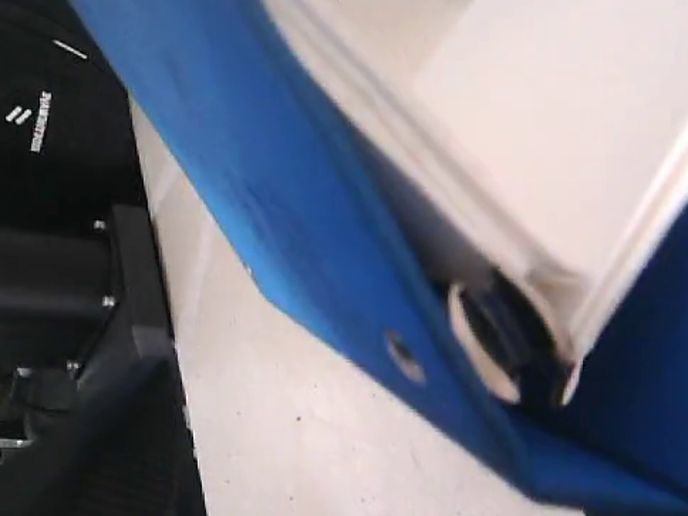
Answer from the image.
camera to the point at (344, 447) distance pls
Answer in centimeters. About 30.1 cm.
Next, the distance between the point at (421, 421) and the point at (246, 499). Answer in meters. It's about 0.131 m.
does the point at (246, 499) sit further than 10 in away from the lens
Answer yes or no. yes
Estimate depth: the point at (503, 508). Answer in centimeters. 23.1 cm.
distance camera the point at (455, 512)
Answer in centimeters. Around 24.7 cm.
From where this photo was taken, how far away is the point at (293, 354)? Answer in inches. That's 13.6 in.
